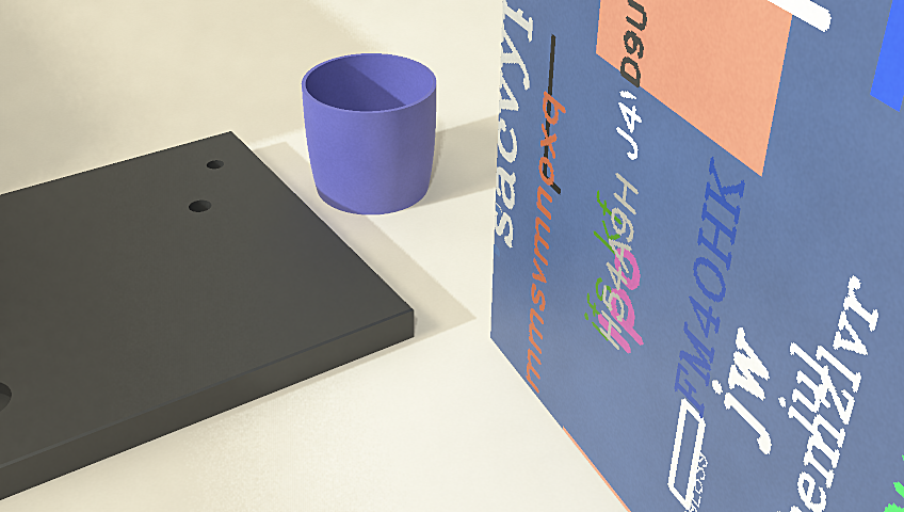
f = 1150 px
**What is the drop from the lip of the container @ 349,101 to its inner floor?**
about 0.028 m

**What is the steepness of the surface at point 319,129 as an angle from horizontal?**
about 89 deg

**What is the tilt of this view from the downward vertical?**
about 55 deg

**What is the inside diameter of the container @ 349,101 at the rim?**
about 0.038 m

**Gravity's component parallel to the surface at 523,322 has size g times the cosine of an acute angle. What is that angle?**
about 0 deg

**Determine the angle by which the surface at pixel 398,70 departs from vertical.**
about 0 deg

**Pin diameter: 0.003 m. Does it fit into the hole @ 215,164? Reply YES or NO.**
YES

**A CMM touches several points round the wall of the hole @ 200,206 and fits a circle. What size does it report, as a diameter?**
about 0.007 m

